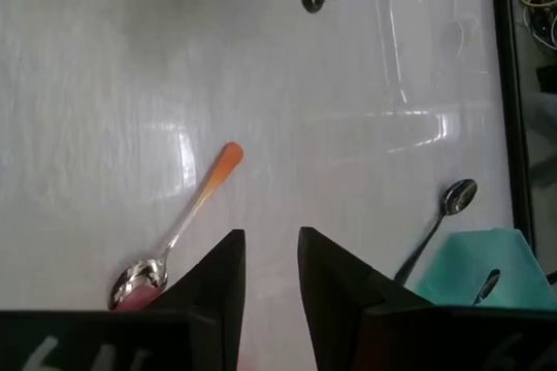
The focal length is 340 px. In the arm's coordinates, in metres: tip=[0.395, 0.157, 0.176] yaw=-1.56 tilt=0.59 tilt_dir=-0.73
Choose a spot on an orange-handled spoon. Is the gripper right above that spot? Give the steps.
Orange-handled spoon: pixel (186, 223)
Going straight down, the gripper lands at: (160, 222)
Offset right in the image ≈ 0.021 m
Offset up in the image ≈ 0.000 m
Image right, in the arm's axes = (cos(yaw), sin(yaw)) = (cos(-1.56), sin(-1.56)) = (0.011, -1.000)
Image up, in the arm's axes = (-sin(yaw), cos(yaw)) = (1.000, 0.011)
Move = offset right * image right + offset up * image up = 0.021 * (0.011, -1.000) + 0.000 * (1.000, 0.011) = (0.000, -0.021) m
Goal = tip + move = (0.395, 0.157) + (0.000, -0.021) = (0.395, 0.136) m
Distance to move = sqrt(0.000^2 + (-0.021)^2) = 0.021 m
Lined up (within 0.02 m)? 0.021 >= 0.02, so no
